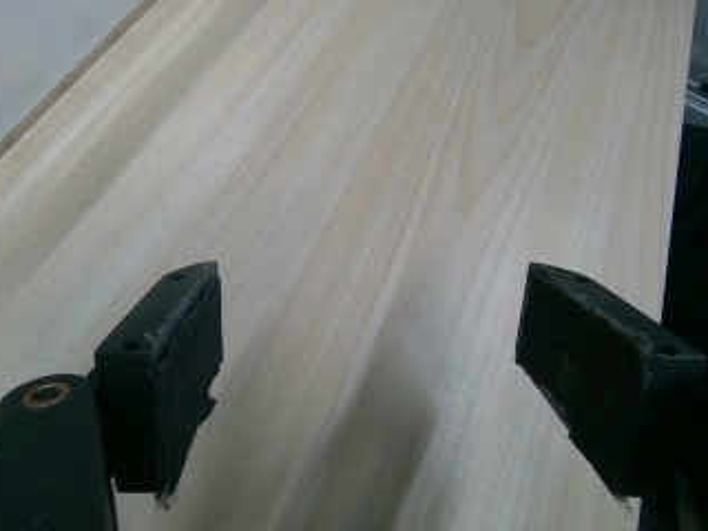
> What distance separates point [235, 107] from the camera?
153 mm.
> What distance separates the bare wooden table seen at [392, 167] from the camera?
157 mm.
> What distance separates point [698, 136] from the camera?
299 mm.
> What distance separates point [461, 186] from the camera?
159 mm.
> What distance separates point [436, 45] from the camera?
184 mm.
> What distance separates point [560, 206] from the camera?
165 mm.
